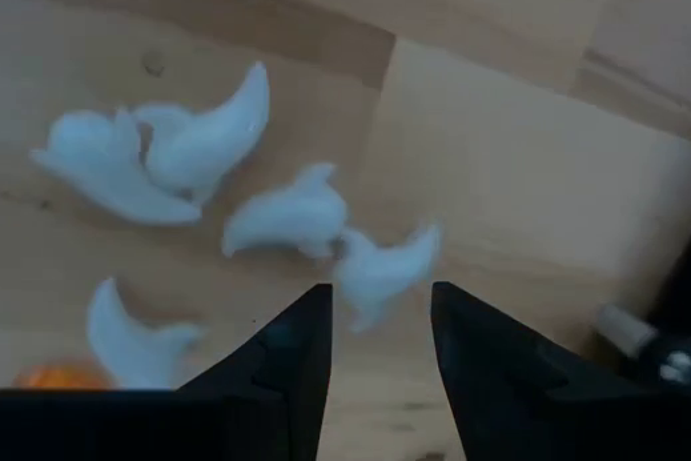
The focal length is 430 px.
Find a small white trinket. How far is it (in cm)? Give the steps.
Pixel: (203, 141)
Edge pixels: (145, 165), (266, 120)
Apparent span = √((266 - 145)² + (165 - 120)²) = 129 px
Actual span ≈ 2.8 cm
Distance from the camera = focal length × actual span / apparent span = 430 × 2.8 / 129 = 9.3 cm
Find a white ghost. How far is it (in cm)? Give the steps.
Pixel: (294, 215)
Edge pixels: (236, 210), (346, 210)
Apparent span = 346 - 236 = 110 px
Actual span ≈ 2.7 cm
Distance from the camera = focal length × actual span / apparent span = 430 × 2.7 / 110 = 10.6 cm
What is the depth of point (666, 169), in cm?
12.3
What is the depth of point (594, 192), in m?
0.121
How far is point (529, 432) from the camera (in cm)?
6.2
